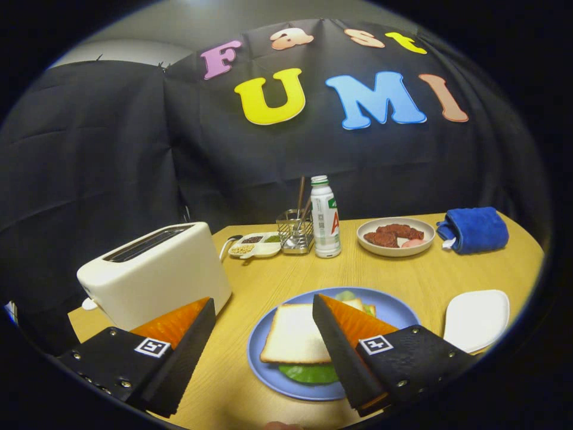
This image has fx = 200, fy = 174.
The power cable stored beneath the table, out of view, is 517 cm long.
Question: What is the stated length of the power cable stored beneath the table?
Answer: The power cable is stated to be 517 cm long.

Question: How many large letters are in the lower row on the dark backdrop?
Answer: Three letters

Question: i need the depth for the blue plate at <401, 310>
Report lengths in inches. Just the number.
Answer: 7.6

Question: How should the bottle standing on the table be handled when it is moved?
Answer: It should be gripped firmly around its body and kept upright.

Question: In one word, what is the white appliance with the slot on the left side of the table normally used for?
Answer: Toasting

